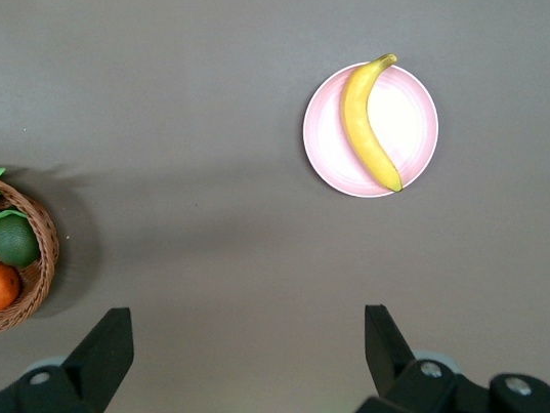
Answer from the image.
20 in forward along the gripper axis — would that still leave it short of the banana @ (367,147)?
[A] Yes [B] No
[B]
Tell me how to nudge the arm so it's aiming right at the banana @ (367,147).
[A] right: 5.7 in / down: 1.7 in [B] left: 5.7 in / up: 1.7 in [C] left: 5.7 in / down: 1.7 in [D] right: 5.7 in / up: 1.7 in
[D]
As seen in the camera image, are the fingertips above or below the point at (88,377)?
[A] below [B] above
[B]
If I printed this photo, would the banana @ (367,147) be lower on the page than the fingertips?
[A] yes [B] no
[B]
